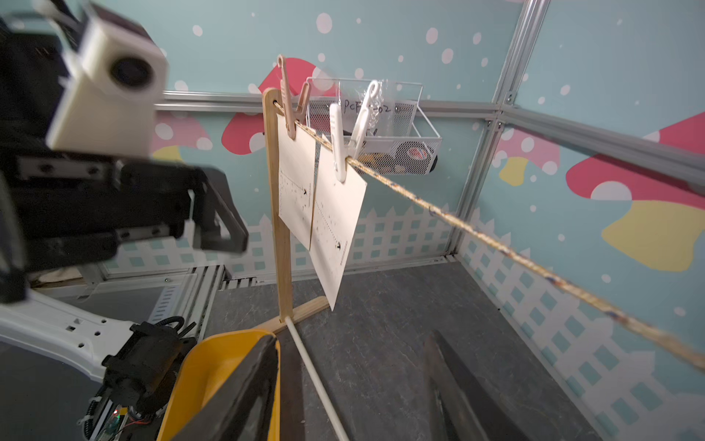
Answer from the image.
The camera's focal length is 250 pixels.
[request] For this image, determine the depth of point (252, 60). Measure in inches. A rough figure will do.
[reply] 19 in
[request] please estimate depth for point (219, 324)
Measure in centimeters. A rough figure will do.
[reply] 55 cm
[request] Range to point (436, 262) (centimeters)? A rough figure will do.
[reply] 79 cm
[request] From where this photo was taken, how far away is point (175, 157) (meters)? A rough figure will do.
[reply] 0.53 m
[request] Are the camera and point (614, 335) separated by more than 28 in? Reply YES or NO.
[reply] NO
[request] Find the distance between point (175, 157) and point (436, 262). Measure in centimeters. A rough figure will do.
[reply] 75 cm
